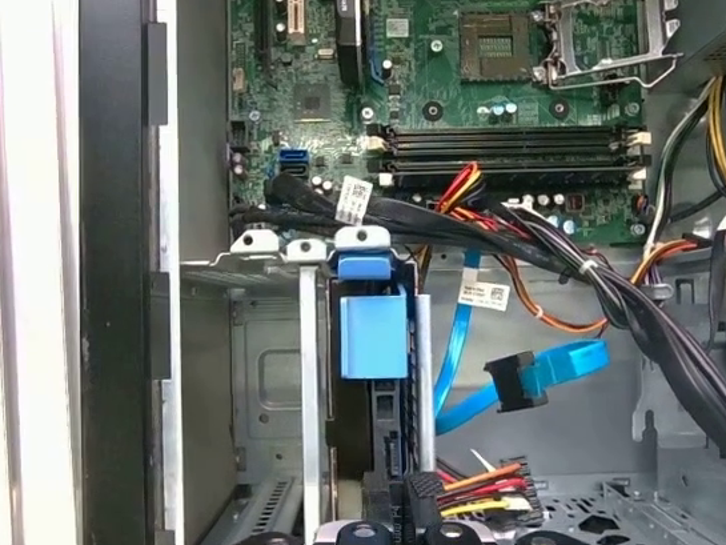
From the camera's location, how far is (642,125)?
307 millimetres

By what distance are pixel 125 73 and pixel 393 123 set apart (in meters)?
0.18

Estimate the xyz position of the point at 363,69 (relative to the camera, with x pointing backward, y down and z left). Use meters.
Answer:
(-0.289, -0.109, 0.000)

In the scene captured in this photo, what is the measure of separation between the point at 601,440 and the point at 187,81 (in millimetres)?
300

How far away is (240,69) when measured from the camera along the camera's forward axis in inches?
12.32

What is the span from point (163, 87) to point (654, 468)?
333mm

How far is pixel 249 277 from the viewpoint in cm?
23.5

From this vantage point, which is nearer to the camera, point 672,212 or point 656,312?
point 656,312

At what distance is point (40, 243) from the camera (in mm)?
328

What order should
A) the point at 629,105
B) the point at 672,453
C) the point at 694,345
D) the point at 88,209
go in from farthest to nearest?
1. the point at 629,105
2. the point at 672,453
3. the point at 694,345
4. the point at 88,209

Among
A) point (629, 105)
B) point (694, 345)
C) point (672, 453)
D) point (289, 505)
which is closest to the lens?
point (694, 345)

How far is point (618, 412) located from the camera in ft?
1.04

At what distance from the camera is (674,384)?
0.20 metres

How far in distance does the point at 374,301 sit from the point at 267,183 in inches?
5.23

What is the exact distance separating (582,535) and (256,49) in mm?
320

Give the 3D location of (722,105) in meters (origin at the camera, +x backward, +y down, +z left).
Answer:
(-0.324, -0.102, -0.220)

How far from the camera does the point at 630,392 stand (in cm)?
31.7

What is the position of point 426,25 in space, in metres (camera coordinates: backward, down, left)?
(-0.318, -0.146, -0.038)

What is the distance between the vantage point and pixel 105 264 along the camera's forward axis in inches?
5.94

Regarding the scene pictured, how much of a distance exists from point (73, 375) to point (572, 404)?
1.006 feet

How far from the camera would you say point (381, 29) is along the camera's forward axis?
319mm

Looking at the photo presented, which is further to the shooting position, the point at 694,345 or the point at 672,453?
the point at 672,453

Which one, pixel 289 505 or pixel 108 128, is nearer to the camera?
pixel 108 128
